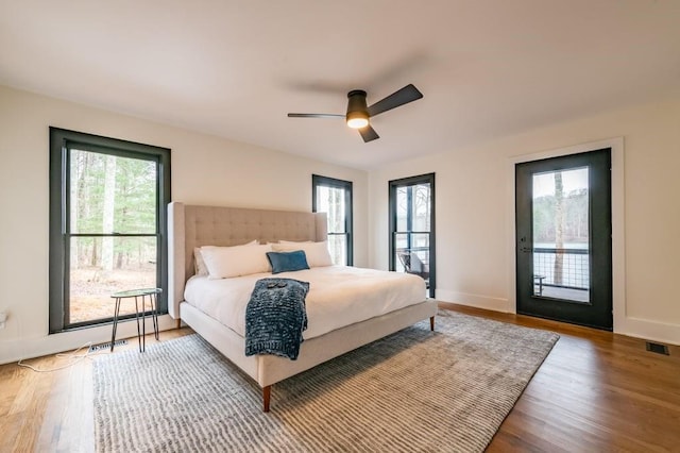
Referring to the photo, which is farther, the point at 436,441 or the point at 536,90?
the point at 536,90

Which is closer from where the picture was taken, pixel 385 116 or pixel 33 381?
pixel 33 381

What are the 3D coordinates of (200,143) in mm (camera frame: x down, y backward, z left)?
(-1146, -3793, 1919)

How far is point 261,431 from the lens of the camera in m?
1.69

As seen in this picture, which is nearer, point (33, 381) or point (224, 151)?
point (33, 381)

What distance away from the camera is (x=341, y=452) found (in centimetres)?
152

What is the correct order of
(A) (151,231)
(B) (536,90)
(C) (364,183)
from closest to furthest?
(B) (536,90), (A) (151,231), (C) (364,183)

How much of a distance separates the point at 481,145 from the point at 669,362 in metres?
3.23

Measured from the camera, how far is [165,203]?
3482mm

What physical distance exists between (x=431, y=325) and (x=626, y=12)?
3.10m

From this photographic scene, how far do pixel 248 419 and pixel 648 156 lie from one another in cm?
471

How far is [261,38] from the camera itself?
6.55ft

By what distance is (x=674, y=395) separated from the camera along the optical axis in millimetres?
2020

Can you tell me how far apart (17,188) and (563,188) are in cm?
613

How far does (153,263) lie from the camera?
11.4ft

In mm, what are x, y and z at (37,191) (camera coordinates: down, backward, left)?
(-341, -2730, 2989)

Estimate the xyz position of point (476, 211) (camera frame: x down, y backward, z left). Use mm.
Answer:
(-249, -4457, -2203)

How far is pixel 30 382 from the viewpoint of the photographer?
2.25 metres

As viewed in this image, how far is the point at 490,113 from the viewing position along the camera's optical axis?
3285 millimetres

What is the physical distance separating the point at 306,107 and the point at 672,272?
4343 mm

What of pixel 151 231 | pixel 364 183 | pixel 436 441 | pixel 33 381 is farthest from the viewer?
pixel 364 183

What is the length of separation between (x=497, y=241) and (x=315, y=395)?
11.6 feet

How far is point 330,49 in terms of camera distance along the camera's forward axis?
6.90 ft
